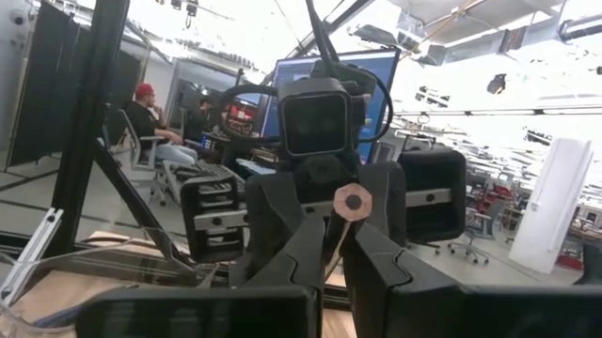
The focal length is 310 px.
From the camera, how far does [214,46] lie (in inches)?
191.35

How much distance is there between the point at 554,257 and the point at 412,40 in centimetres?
401.3

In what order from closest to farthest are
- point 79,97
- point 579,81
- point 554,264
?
point 79,97, point 579,81, point 554,264

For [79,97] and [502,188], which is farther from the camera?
[502,188]

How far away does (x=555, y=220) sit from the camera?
4.703m

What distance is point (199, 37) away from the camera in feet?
15.847

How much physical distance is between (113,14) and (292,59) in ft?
3.266

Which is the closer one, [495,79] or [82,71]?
[82,71]

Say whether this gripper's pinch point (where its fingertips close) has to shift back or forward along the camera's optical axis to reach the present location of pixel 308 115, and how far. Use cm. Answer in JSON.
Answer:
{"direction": "forward", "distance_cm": 9.8}

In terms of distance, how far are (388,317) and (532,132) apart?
6.280m

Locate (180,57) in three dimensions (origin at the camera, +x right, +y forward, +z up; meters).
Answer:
(-1.927, 4.796, 1.772)

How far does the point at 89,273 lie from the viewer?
533 mm

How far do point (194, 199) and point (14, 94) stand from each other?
4.668 meters

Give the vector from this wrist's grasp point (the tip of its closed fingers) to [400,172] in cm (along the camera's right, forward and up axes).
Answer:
(5.0, 7.9, 1.7)

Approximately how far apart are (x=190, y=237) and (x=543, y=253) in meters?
6.138

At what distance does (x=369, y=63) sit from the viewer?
39.76 inches

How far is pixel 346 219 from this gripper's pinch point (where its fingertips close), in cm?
3.0

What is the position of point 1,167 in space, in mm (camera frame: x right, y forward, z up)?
(-3220, 3244, 24)

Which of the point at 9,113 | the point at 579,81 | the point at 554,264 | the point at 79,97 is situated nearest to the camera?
the point at 79,97

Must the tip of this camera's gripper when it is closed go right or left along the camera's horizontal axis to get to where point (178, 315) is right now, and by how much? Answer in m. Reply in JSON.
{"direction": "left", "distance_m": 0.025}

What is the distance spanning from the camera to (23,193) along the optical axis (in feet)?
8.985

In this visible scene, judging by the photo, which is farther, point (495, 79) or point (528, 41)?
point (495, 79)

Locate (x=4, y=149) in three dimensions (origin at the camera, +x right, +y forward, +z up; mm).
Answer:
(-3405, 3462, 230)

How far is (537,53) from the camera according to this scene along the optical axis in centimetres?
376.8

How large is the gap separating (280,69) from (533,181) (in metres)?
5.497

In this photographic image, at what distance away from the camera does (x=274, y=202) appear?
17.7 cm

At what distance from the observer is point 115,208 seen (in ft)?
10.226
